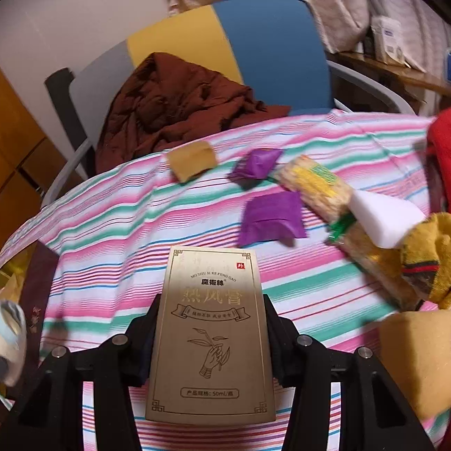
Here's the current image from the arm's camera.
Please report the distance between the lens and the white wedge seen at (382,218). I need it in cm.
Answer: approx. 12.3cm
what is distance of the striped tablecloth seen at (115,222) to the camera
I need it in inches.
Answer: approx. 11.6in
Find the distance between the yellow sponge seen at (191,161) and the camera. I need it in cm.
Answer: approx. 26.1cm
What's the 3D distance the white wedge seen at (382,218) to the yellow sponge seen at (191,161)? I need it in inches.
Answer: approx. 8.9in
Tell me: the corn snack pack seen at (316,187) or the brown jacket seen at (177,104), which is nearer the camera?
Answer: the corn snack pack
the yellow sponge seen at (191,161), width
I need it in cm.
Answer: approx. 6.2cm
